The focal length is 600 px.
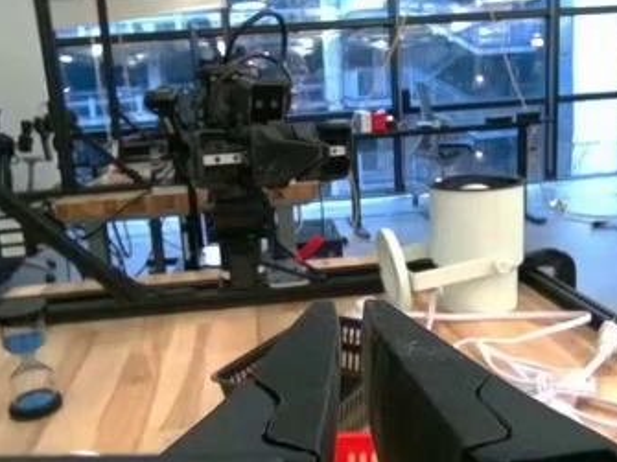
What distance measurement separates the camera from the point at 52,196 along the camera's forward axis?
178.8 cm

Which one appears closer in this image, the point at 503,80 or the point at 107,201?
the point at 107,201

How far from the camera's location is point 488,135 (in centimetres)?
456.6

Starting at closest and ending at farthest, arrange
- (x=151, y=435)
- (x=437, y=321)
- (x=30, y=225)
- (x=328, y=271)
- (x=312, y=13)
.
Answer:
1. (x=151, y=435)
2. (x=437, y=321)
3. (x=30, y=225)
4. (x=328, y=271)
5. (x=312, y=13)

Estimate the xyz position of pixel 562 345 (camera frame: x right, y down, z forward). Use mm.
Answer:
(247, 111, 581)

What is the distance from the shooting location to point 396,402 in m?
0.084

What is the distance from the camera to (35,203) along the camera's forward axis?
1773 millimetres

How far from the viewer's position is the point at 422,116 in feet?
15.075

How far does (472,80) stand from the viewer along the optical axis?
4596 millimetres

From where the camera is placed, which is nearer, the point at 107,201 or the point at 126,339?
the point at 126,339

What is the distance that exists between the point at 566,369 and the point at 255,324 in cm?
34.0

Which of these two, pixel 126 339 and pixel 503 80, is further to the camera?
pixel 503 80

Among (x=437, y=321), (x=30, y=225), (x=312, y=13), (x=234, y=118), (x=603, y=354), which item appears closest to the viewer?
(x=603, y=354)

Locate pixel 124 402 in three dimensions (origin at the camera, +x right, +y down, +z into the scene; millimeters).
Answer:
(-168, 156, 543)

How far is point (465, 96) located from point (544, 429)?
482.3 centimetres

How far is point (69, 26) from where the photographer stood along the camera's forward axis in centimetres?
381.9

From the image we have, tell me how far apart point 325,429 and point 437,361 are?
22mm

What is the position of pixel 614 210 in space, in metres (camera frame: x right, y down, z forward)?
(2.153, -0.144, 4.202)

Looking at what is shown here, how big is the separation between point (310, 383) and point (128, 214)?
5.701 ft

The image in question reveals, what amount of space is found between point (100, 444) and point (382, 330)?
45.3 centimetres

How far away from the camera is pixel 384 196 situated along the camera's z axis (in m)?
4.594

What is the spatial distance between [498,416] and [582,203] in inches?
190.31

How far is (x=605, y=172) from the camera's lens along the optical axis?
4.841m
